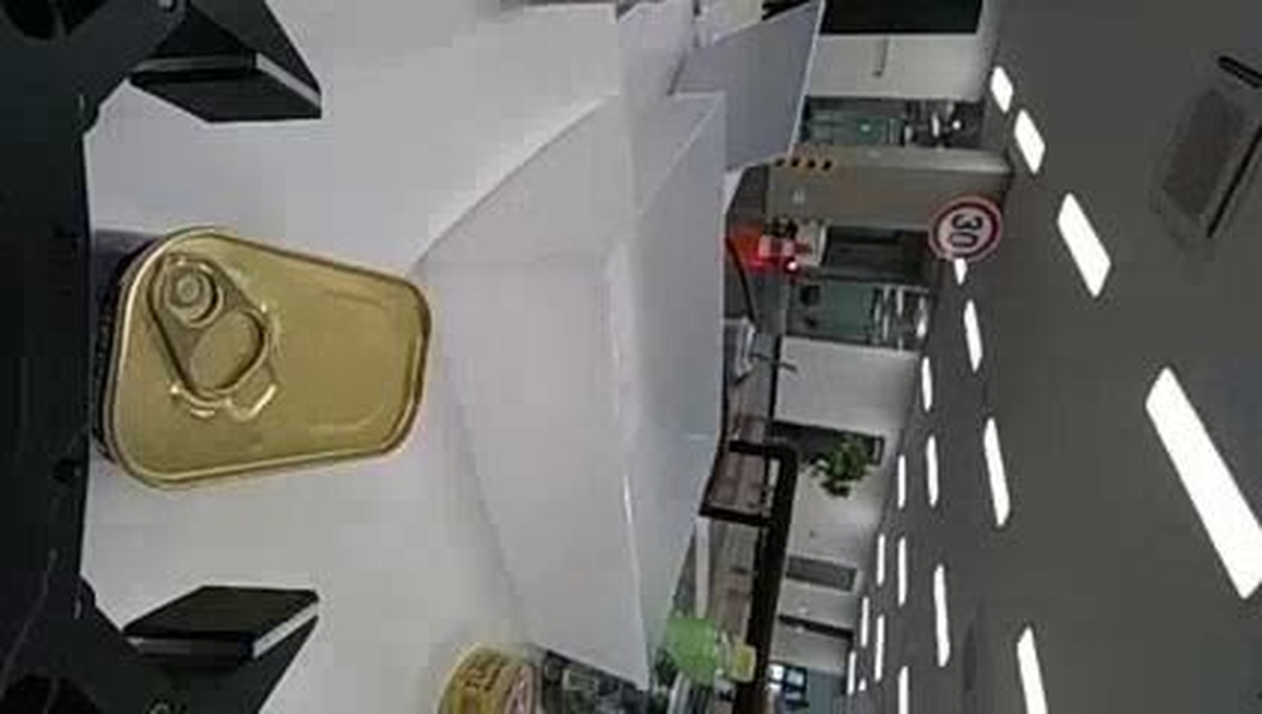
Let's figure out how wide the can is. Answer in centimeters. Approx. 5.4cm.
